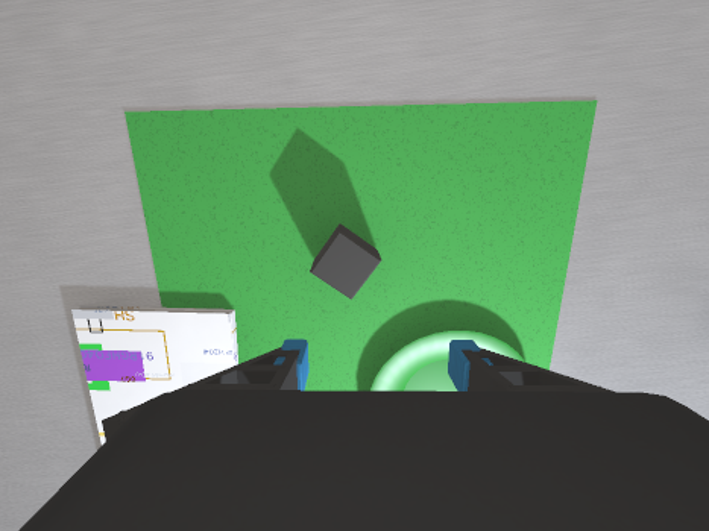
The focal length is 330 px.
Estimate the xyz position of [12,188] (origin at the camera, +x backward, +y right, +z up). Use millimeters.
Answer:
(-254, -275, 61)

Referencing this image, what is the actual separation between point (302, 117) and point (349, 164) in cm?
4.9

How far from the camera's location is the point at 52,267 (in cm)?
27.1

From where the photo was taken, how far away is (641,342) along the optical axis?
309 mm

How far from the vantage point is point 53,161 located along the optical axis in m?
0.250

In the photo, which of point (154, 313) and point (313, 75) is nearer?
point (313, 75)

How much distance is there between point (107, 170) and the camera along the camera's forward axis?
0.831ft

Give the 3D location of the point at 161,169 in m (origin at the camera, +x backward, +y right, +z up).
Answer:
(-0.253, -0.152, 0.075)

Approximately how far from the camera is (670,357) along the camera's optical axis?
314 mm

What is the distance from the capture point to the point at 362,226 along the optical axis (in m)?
0.270

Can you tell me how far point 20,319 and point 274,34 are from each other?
0.327 metres

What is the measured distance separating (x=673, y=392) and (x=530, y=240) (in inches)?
8.65

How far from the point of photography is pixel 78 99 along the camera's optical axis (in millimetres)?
240

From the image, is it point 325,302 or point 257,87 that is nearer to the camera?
point 257,87

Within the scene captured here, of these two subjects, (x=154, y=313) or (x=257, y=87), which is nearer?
(x=257, y=87)

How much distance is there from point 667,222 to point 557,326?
4.68 inches

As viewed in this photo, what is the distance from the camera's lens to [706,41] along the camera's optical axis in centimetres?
24.7
